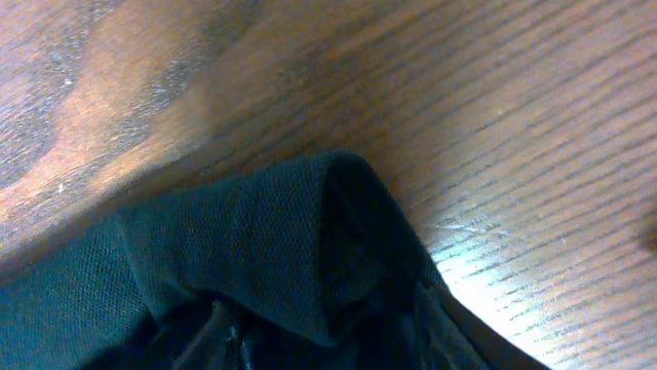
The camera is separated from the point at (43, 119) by 3.6 inches.
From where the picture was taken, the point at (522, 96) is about 3.2 inches away.
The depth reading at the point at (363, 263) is 3.6 inches.
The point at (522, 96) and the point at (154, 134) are 3.8 inches apart.
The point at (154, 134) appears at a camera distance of 3.5 inches.
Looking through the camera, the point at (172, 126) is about 3.5 inches away.
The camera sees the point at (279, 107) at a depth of 3.4 inches.
